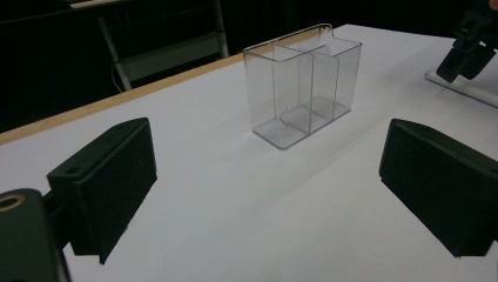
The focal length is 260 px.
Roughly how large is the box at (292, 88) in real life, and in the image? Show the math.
Real size ≈ 13.3 cm
Endpoints: (250, 103), (357, 68)
Apparent size = sqrt((357 - 250)^2 + (103 - 68)^2) = 113 px
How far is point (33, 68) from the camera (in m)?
1.53
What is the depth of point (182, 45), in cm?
171.9
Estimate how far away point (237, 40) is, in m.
2.06
